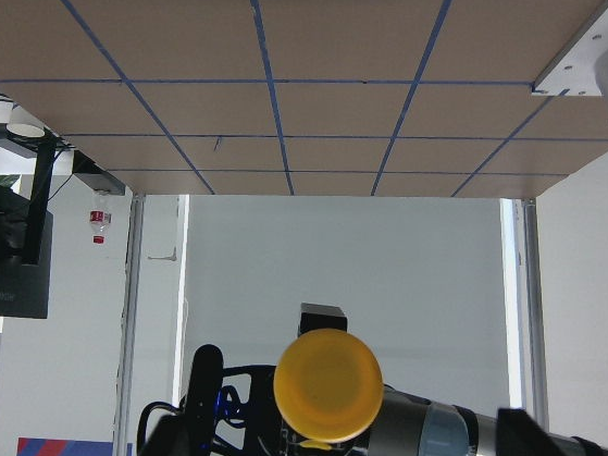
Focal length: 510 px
The z-distance from the camera to pixel (391, 219) is 258.2 cm.
Pixel (481, 131) sits 102.7 cm from the camera.
In this photo, of pixel (342, 105) and pixel (267, 218), the one closer to the camera is pixel (342, 105).
Comparing pixel (314, 13) with pixel (106, 143), the nearer to the camera is pixel (314, 13).
